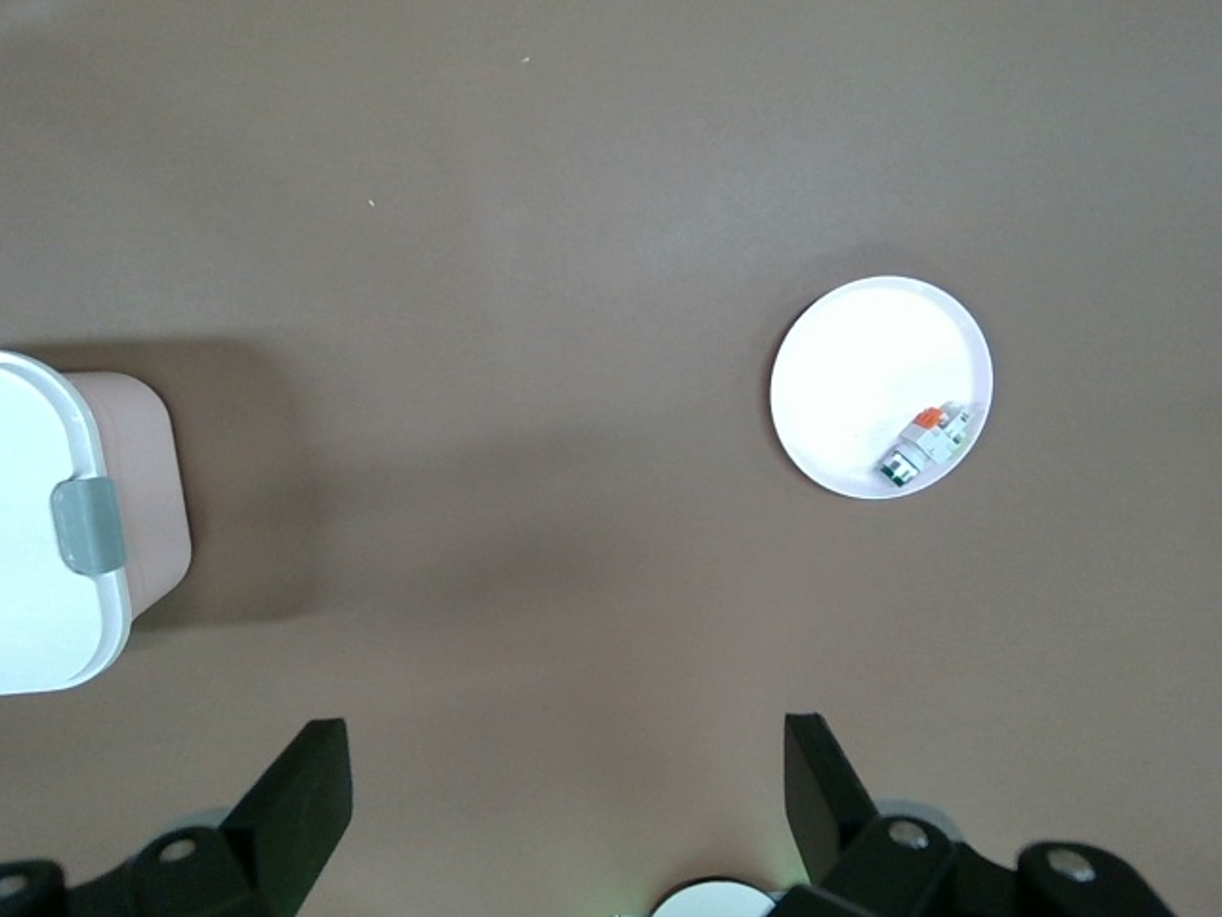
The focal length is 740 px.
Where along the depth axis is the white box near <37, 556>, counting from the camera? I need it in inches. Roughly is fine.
The depth is 19 in.
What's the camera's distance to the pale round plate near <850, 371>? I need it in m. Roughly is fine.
The depth is 0.62 m.
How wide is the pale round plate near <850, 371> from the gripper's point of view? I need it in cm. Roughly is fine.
Roughly 19 cm.
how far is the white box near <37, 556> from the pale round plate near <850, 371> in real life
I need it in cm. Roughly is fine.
Estimated: 62 cm.
